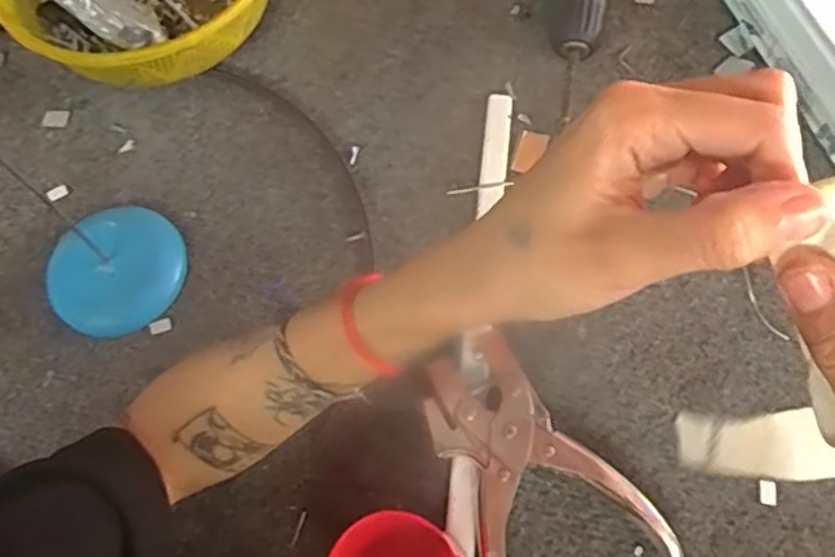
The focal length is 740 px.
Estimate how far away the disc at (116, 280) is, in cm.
45.9
